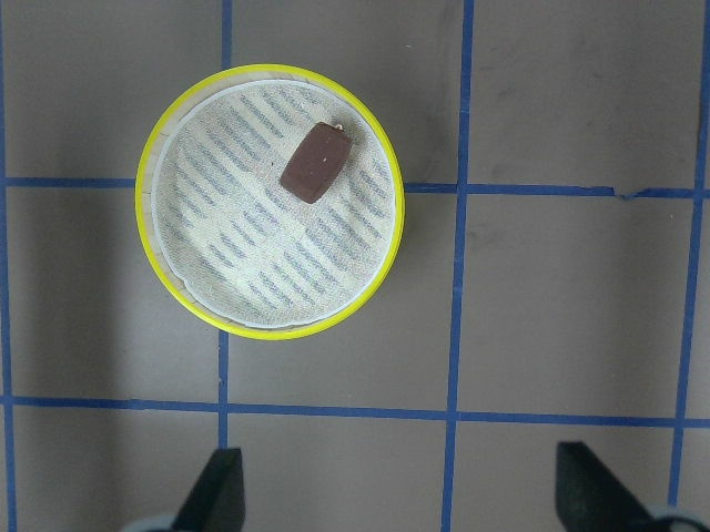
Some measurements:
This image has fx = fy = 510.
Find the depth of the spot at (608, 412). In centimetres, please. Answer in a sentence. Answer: The estimated depth of the spot at (608, 412) from the camera is 53.8 cm.
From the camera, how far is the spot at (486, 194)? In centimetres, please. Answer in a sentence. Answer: The spot at (486, 194) lies at roughly 52.3 cm from the camera.
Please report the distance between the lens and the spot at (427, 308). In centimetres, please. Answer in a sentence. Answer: The distance between the lens and the spot at (427, 308) is 53.6 cm.
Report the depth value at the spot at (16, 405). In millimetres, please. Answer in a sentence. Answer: Seen from the camera, the spot at (16, 405) lies at a depth of 562 mm.
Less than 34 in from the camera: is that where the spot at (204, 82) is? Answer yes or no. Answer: Yes
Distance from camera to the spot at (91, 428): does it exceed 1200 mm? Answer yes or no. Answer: No
